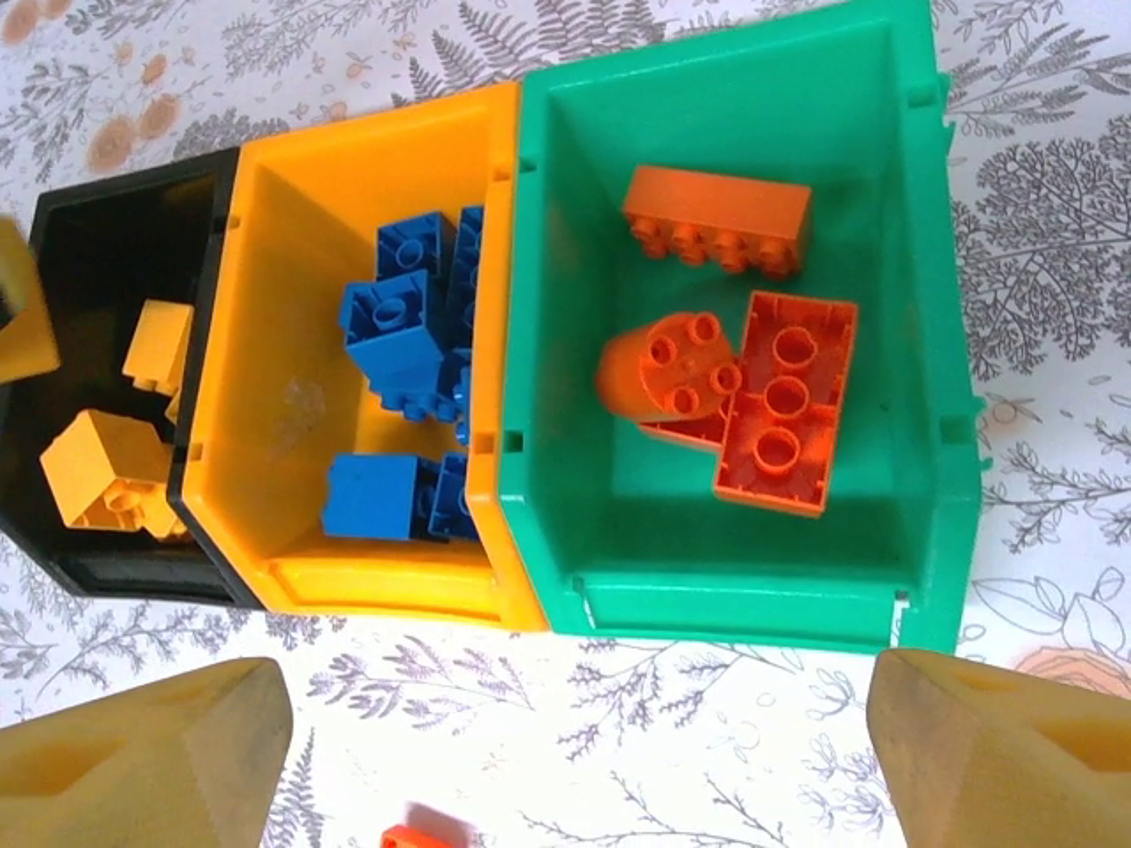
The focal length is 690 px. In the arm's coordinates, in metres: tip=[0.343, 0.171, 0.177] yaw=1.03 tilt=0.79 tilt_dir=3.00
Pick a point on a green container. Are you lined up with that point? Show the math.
Green container: pixel (707, 513)
Going straight down, the gripper lands at: (732, 645)
Error right in the image ~ -0.009 m
Error up in the image ~ 0.045 m
Image right, in the arm's axes = (cos(yaw), sin(yaw)) = (cos(1.03), sin(1.03)) = (0.515, 0.857)
Image up, in the arm's axes = (-sin(yaw), cos(yaw)) = (-0.857, 0.515)
Move = error right * image right + error up * image up = -0.009 * (0.515, 0.857) + 0.045 * (-0.857, 0.515) = (-0.043, 0.015) m
New position = tip + move = (0.343, 0.171) + (-0.043, 0.015) = (0.300, 0.186) m
Length of the move = sqrt((-0.043)**2 + 0.015**2) = 0.046 m
Lined up (within 0.02 m)? 0.046 >= 0.02, so no
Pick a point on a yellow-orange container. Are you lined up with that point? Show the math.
Yellow-orange container: pixel (283, 265)
Going straight down, the gripper lands at: (732, 645)
Error right in the image ~ -0.158 m
Error up in the image ~ 0.144 m
Image right, in the arm's axes = (cos(yaw), sin(yaw)) = (cos(1.03), sin(1.03)) = (0.515, 0.857)
Image up, in the arm's axes = (-sin(yaw), cos(yaw)) = (-0.857, 0.515)
Move = error right * image right + error up * image up = -0.158 * (0.515, 0.857) + 0.144 * (-0.857, 0.515) = (-0.205, -0.061) m
New position = tip + move = (0.343, 0.171) + (-0.205, -0.061) = (0.138, 0.110) m
Length of the move = sqrt((-0.205)**2 + (-0.061)**2) = 0.214 m
Lined up (within 0.02 m)? 0.214 >= 0.02, so no
